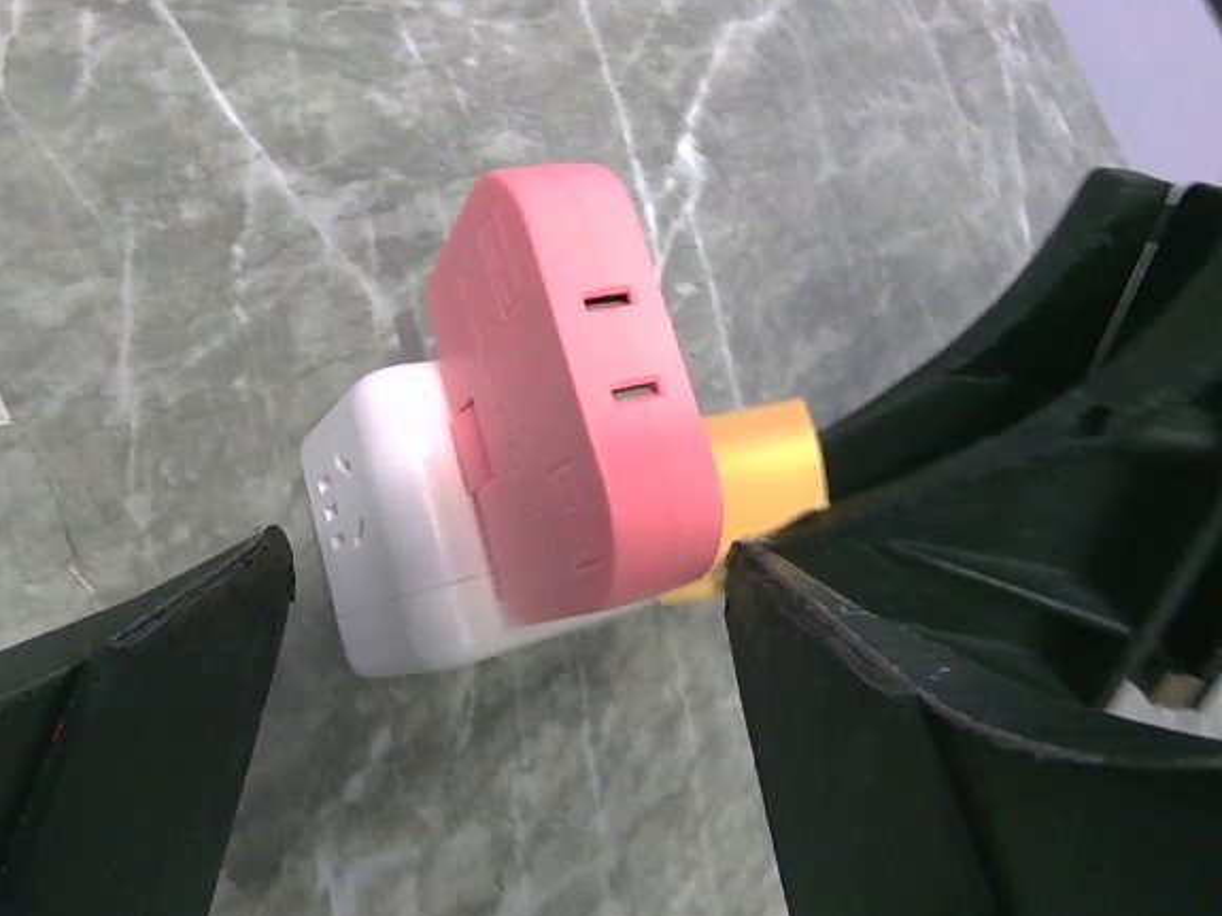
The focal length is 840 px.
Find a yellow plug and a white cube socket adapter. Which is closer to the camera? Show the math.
Yellow plug: at (766, 447), depth ≈ 18.0 cm
White cube socket adapter: at (402, 547), depth ≈ 15.6 cm
Compare the depths: 15.6 < 18.0
Closer to the camera: white cube socket adapter
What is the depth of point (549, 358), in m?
0.126
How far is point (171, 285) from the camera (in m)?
0.194
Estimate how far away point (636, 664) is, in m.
0.232
